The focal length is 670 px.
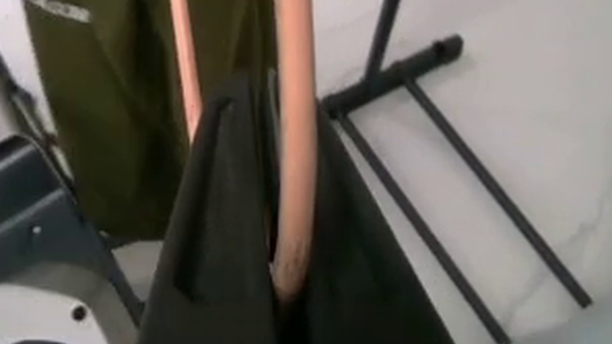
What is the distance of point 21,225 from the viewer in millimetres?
350

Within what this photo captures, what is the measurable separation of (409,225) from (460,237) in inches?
3.23

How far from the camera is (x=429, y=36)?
50.36 inches

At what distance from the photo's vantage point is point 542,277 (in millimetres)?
1109

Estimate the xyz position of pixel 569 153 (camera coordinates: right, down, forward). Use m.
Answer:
(0.440, -0.035, 1.202)

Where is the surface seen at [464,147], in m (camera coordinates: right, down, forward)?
(0.264, -0.045, 1.183)

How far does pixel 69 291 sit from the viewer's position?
1.074ft

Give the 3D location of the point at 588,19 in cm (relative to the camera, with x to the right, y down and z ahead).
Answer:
(52.7, -29.1, 132.2)

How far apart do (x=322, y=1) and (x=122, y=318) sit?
1.046 meters

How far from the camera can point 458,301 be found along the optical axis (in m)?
1.081

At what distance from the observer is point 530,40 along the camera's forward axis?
1.292 meters

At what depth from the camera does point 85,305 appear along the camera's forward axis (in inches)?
12.71

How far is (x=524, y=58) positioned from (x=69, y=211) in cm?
108.4

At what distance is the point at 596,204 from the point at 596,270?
0.368 feet

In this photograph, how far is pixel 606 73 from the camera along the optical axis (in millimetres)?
1275

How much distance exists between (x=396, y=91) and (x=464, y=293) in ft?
1.198

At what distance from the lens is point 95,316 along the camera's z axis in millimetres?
322
